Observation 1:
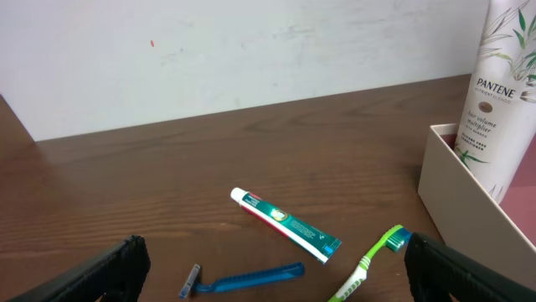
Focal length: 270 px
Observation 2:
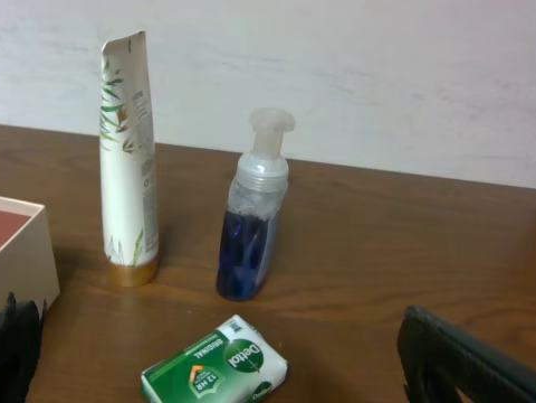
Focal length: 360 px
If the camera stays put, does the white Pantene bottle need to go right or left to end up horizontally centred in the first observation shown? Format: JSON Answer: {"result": "left"}
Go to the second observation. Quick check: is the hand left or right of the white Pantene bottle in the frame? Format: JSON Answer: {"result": "right"}
